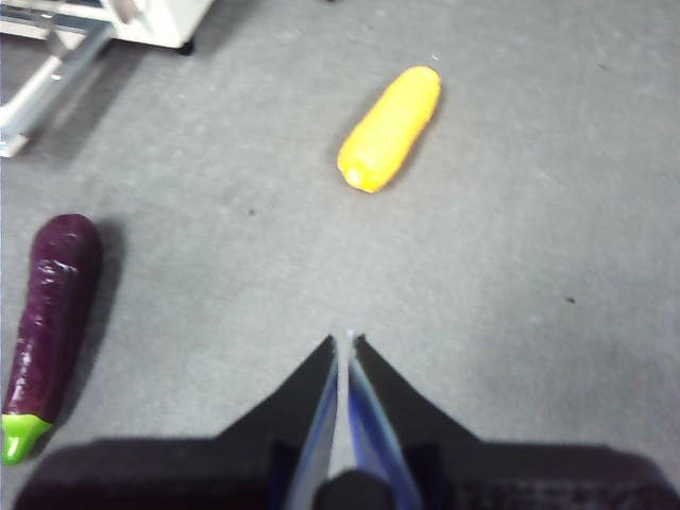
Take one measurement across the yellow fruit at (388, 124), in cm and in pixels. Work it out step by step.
Real span ~ 4.1 cm
Opposite edges: (370, 111), (413, 143)
Apparent span = sqrt((413 - 370)**2 + (143 - 111)**2) = 54 px
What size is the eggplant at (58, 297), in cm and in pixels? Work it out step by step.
Real span ~ 15.5 cm
Opposite edges: (32, 446), (74, 213)
Apparent span = sqrt((74 - 32)**2 + (446 - 213)**2) = 237 px
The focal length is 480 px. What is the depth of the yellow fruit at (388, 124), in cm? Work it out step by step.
Distance = focal length * real span / apparent span = 480 * 4.1 / 54 = 36.4 cm
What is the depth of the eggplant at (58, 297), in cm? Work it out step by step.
Distance = focal length * real span / apparent span = 480 * 15.5 / 237 = 31.4 cm
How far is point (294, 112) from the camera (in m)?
0.43
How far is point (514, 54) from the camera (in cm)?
44.8
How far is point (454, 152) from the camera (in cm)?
40.0
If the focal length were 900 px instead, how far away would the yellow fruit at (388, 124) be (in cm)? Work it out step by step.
Distance = focal length * real span / apparent span = 900 * 4.1 / 54 = 68.3 cm
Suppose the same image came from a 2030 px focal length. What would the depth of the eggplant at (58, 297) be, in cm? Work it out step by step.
Distance = focal length * real span / apparent span = 2030 * 15.5 / 237 = 132.8 cm
